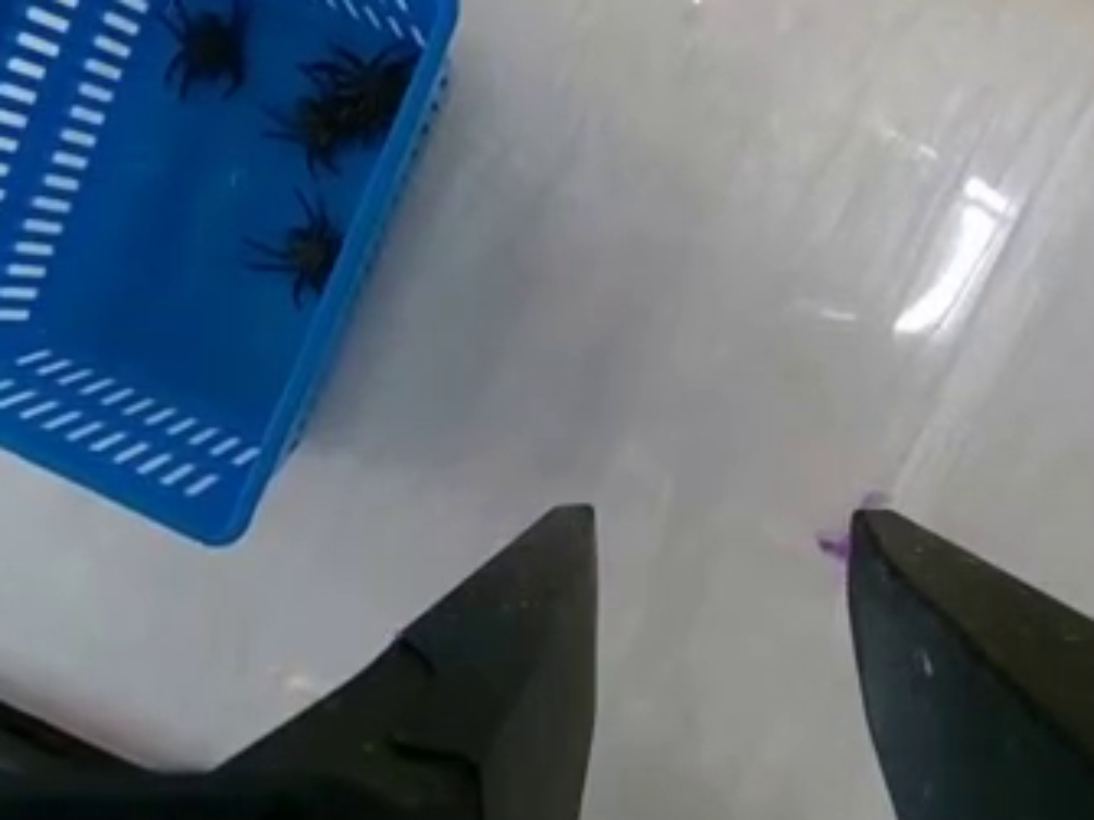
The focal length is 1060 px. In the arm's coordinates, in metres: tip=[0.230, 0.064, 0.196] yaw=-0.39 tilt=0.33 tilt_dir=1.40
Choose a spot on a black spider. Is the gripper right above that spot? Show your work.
Black spider: at (210, 34)
Going straight down, the gripper lands at: (721, 415)
Gap right in the image ≈ -0.148 m
Gap up in the image ≈ 0.112 m
Image right, in the arm's axes = (cos(yaw), sin(yaw)) = (cos(-0.39), sin(-0.39)) = (0.925, -0.380)
Image up, in the arm's axes = (-sin(yaw), cos(yaw)) = (0.380, 0.925)
Move = gap right × image right + gap up × image up = -0.148 × (0.925, -0.380) + 0.112 × (0.380, 0.925) = (-0.094, 0.160) m
Goal = tip + move = (0.230, 0.064) + (-0.094, 0.160) = (0.136, 0.224) m
Distance to move = √((-0.094)² + 0.160²) = 0.186 m
Lined up (within 0.02 m)? 0.186 ≥ 0.02, so no
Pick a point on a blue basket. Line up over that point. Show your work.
Blue basket: at (80, 328)
Going straight down, the gripper lands at: (721, 415)
Gap right in the image ≈ -0.191 m
Gap up in the image ≈ 0.028 m
Image right, in the arm's axes = (cos(yaw), sin(yaw)) = (cos(-0.39), sin(-0.39)) = (0.925, -0.380)
Image up, in the arm's axes = (-sin(yaw), cos(yaw)) = (0.380, 0.925)
Move = gap right × image right + gap up × image up = -0.191 × (0.925, -0.380) + 0.028 × (0.380, 0.925) = (-0.166, 0.098) m
Goal = tip + move = (0.230, 0.064) + (-0.166, 0.098) = (0.064, 0.162) m
Distance to move = √((-0.166)² + 0.098²) = 0.193 m
Already lined up (within 0.02 m)? 0.193 ≥ 0.02, so no
